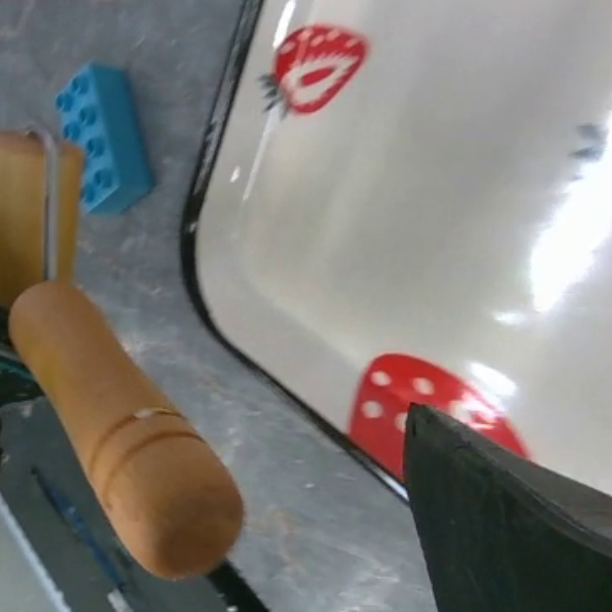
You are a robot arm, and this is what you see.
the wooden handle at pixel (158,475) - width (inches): 1.0
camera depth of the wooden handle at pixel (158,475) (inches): 6.2
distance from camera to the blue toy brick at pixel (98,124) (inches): 13.3
